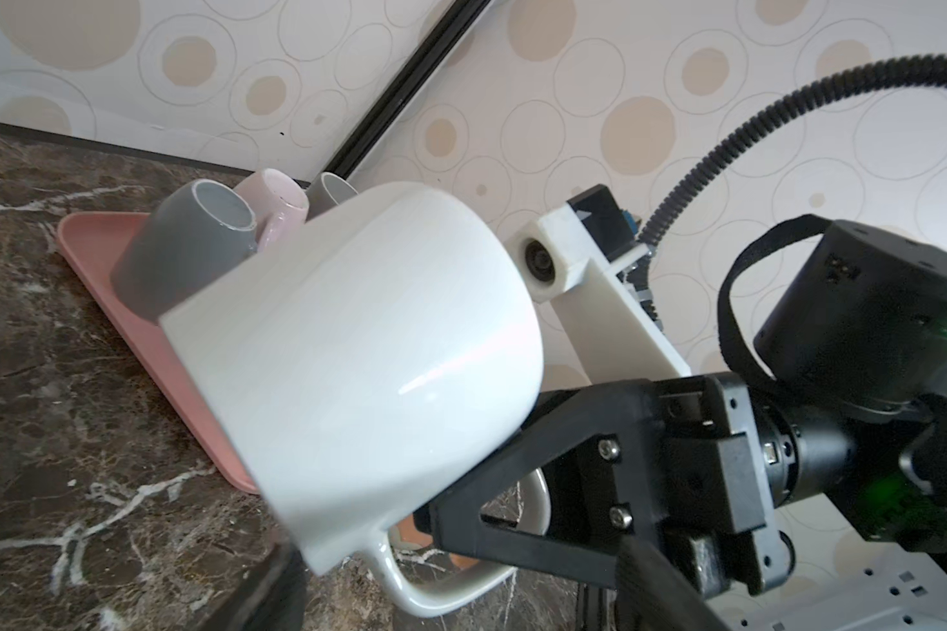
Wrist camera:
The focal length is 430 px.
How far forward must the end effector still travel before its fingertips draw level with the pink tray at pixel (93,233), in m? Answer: 0.295 meters
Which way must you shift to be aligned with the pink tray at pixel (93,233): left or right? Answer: left
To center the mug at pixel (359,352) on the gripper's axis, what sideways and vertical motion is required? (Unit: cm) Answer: left by 2.3 centimeters and up by 3.3 centimeters
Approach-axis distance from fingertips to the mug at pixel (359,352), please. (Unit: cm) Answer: 3.0 centimeters
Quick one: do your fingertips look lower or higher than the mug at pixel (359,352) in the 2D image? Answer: lower
